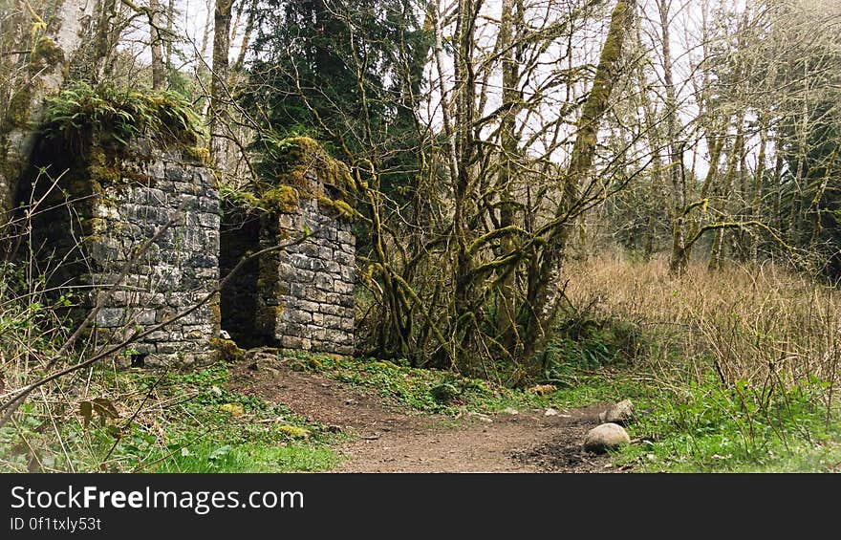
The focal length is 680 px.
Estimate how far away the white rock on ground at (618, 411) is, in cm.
676.6
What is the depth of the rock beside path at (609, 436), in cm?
580.5
